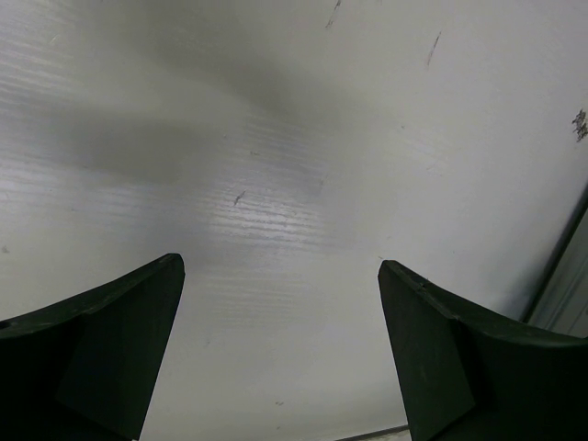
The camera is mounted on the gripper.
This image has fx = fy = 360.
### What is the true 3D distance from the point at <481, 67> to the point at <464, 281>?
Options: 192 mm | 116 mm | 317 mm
192 mm

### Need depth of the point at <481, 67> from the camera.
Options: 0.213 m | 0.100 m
0.213 m

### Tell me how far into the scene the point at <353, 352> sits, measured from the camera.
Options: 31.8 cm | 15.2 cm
31.8 cm

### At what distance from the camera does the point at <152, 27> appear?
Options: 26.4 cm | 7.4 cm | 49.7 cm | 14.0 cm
14.0 cm

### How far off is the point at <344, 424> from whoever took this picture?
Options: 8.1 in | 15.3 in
15.3 in

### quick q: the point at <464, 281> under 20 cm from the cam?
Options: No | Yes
No

